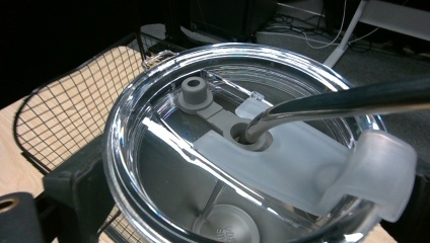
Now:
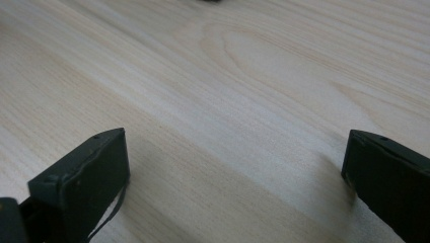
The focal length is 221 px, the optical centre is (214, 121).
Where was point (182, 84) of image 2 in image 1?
out of view
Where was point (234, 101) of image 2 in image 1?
out of view
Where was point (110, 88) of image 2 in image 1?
out of view
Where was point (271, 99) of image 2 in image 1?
out of view
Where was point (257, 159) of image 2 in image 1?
out of view
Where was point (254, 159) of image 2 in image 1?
out of view
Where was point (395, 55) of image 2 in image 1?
out of view
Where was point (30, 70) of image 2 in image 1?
out of view
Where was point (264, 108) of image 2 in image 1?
out of view
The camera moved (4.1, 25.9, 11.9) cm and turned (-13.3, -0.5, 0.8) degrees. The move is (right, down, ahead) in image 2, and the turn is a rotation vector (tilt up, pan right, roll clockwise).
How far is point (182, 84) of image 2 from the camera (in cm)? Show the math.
Same point in image 1: out of view, so can't triangulate
Depth by eye ≈ 12.0 cm
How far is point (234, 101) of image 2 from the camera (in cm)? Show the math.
Same point in image 1: out of view, so can't triangulate
Depth by eye ≈ 11.6 cm
